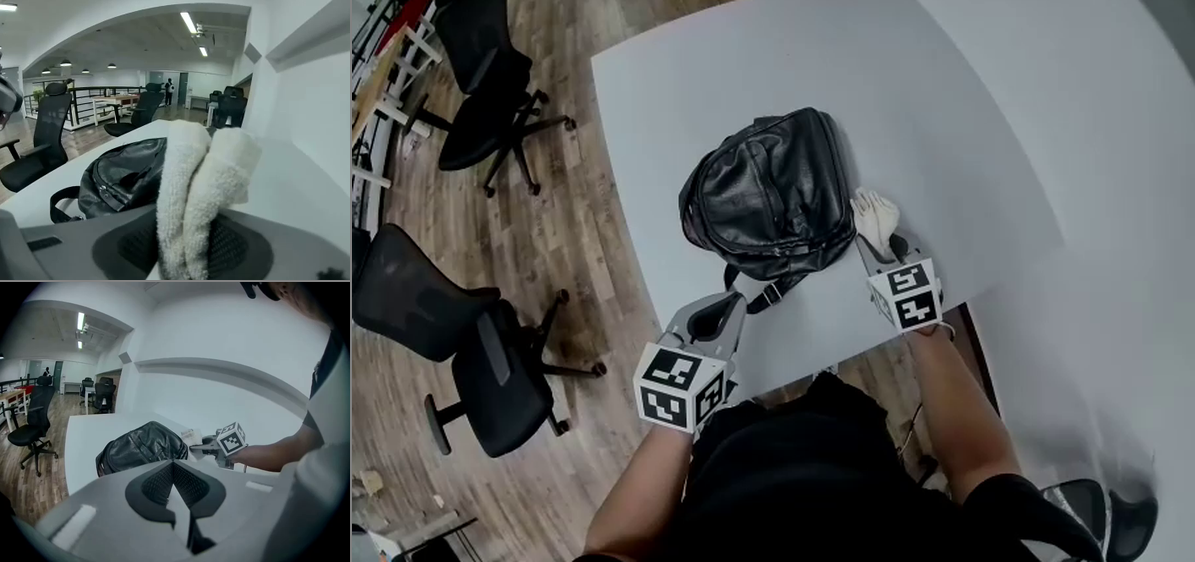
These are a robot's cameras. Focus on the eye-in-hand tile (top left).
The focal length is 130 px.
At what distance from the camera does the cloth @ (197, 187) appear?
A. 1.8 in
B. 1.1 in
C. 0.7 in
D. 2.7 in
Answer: D
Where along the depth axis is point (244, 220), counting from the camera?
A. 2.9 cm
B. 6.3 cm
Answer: B
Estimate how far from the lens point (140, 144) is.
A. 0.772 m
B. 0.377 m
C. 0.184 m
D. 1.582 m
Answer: B
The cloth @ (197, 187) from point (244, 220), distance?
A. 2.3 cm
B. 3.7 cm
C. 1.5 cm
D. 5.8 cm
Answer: B
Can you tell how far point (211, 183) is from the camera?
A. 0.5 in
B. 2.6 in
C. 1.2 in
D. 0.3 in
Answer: B
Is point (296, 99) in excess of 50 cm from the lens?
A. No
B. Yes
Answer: B
